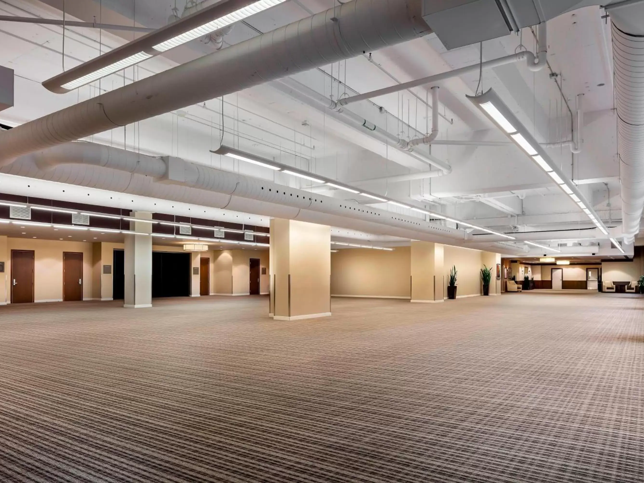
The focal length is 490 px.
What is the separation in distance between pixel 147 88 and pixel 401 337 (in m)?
7.04

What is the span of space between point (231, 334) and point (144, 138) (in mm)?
4928

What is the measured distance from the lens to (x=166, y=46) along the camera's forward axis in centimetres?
382

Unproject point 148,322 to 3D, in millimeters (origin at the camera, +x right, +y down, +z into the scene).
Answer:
(-4492, 2099, 12515)

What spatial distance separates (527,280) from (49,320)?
40734 mm

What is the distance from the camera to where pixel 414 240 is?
73.0 feet

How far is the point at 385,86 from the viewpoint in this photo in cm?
805

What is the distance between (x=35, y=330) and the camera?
35.2ft

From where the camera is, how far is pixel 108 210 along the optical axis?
1639 centimetres

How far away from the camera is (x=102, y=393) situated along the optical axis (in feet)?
17.0

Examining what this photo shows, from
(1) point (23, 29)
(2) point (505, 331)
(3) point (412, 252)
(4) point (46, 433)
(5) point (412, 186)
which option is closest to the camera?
(4) point (46, 433)

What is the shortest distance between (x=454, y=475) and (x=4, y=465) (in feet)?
9.78

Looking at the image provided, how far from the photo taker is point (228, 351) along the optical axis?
7.82 m

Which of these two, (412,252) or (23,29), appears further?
(412,252)

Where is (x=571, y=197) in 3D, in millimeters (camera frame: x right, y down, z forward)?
(4946, -870, 9805)

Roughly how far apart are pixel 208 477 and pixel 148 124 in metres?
8.80

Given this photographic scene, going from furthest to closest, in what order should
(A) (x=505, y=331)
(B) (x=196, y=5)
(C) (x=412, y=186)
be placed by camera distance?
(C) (x=412, y=186) → (A) (x=505, y=331) → (B) (x=196, y=5)

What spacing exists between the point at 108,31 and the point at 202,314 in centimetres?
1069

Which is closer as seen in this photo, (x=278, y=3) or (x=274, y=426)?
(x=278, y=3)

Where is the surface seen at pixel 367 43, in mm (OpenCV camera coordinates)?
(309, -1350, 3341)

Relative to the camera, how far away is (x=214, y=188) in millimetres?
8726

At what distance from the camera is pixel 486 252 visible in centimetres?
3212

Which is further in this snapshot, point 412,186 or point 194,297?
point 194,297
